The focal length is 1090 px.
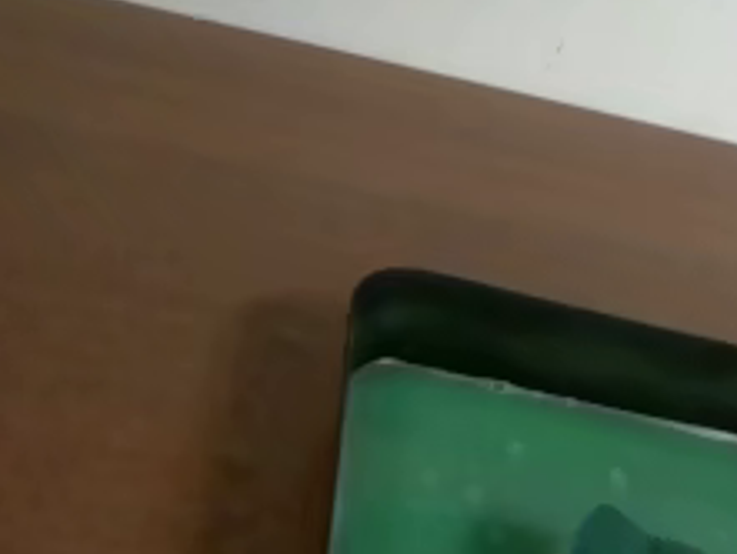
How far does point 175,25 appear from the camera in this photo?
605 mm

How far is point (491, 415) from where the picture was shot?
0.376 m

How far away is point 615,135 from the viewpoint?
617mm

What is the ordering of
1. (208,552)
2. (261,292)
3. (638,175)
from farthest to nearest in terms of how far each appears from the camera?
(638,175)
(261,292)
(208,552)

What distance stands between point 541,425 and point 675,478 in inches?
1.90

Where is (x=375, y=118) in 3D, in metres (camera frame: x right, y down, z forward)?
(0.004, -0.084, 0.566)

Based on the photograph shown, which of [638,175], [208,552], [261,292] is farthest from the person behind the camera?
[638,175]

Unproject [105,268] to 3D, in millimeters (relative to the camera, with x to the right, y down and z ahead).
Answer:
(-97, -4, 407)

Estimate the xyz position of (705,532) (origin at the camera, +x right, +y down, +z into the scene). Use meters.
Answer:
(0.110, 0.083, 0.354)

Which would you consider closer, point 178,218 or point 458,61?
point 178,218

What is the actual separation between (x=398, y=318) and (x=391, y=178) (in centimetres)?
15.1

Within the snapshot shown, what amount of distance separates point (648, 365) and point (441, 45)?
11.95 inches

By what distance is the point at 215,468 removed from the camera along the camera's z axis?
1.106 ft

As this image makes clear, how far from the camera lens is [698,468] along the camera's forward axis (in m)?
0.378

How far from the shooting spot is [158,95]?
0.532 m

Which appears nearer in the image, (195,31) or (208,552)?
(208,552)

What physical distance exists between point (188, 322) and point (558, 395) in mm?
134

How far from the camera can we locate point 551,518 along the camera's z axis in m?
0.343

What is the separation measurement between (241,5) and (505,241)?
0.766ft

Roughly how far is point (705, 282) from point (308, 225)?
0.616ft

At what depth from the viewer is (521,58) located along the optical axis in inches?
24.77

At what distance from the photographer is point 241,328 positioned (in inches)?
15.56

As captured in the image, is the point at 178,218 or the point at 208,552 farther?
the point at 178,218
